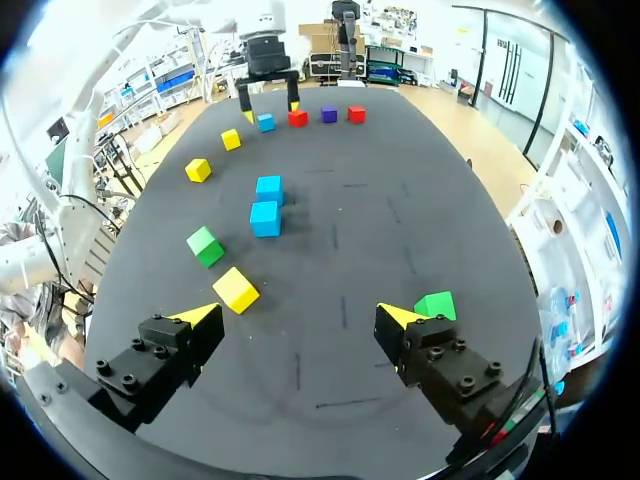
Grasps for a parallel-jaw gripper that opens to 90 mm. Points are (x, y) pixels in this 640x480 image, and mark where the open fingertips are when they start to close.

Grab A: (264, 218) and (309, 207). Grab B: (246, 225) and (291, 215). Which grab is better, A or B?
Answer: B

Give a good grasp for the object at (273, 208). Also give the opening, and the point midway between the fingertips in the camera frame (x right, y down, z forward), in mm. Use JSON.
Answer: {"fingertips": [[248, 225], [289, 222]], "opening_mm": 52, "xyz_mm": [-45, -10, 254]}

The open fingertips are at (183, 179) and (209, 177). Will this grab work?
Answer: Yes

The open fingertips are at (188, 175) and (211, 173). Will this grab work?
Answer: Yes

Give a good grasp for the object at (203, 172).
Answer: [[187, 183], [212, 164]]

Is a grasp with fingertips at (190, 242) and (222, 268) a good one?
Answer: Yes

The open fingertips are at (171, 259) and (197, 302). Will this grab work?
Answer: No

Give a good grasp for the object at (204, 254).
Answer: [[193, 263], [225, 237]]

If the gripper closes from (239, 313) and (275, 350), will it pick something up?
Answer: No

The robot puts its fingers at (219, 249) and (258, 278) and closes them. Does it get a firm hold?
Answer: No

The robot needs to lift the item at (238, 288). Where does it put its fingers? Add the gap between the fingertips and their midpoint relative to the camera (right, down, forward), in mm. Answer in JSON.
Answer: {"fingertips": [[227, 269], [264, 315]], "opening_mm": 70, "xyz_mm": [-64, 60, 205]}

